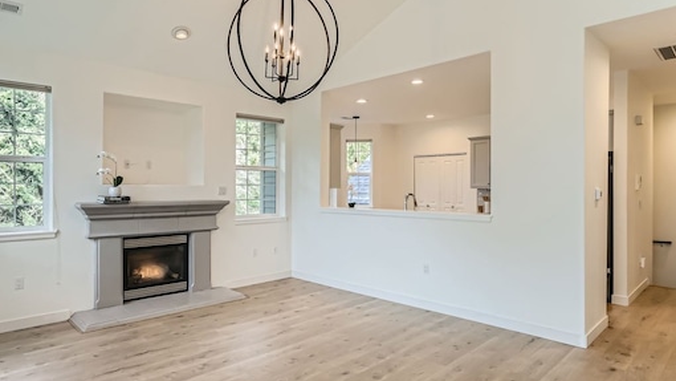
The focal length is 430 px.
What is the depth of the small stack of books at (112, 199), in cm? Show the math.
Edge pixels: (98, 199), (130, 199)
True size ~ 34.6 cm
Apparent size = 130 - 98 = 32 px
Distance from the camera = focal length * true size / apparent size = 430 * 34.6 / 32 = 464.9 cm
